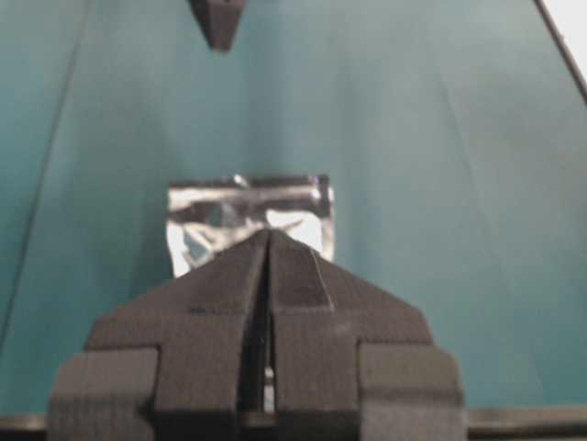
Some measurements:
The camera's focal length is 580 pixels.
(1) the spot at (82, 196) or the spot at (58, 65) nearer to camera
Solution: the spot at (82, 196)
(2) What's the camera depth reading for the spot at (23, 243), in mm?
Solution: 385 millimeters
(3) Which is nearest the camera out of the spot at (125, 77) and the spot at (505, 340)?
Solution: the spot at (505, 340)
